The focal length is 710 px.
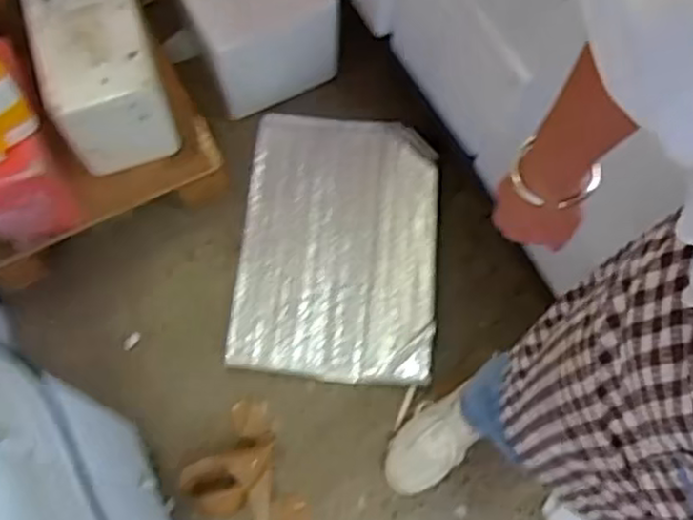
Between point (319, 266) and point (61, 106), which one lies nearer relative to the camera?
point (61, 106)

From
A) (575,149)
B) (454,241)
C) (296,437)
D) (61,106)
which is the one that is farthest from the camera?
(454,241)

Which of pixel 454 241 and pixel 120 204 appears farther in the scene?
pixel 454 241

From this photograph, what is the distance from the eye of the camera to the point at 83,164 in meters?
1.150

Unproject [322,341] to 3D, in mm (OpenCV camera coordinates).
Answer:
(-40, 136, 1206)

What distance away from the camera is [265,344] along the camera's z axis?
1.203 meters

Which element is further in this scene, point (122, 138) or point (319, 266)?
point (319, 266)

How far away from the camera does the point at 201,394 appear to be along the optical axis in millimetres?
1174

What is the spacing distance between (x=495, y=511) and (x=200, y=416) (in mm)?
486

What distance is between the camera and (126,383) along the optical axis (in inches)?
45.88

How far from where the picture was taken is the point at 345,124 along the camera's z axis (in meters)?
1.358

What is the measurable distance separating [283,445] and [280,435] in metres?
0.017

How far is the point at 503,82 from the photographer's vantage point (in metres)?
0.933

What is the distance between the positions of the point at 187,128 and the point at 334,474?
605 mm

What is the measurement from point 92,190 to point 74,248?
192 millimetres

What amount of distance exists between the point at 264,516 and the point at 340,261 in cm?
43.4

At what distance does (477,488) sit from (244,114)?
0.777 metres

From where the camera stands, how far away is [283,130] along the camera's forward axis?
53.22 inches

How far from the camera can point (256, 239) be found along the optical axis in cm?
126.7

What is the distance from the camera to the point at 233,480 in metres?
1.102

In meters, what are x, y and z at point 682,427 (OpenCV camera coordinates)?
(0.175, 0.088, 0.381)

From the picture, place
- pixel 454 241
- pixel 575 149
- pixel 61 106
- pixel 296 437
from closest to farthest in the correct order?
pixel 575 149 < pixel 61 106 < pixel 296 437 < pixel 454 241

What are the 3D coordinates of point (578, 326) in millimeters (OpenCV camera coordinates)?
(173, 50, 538)
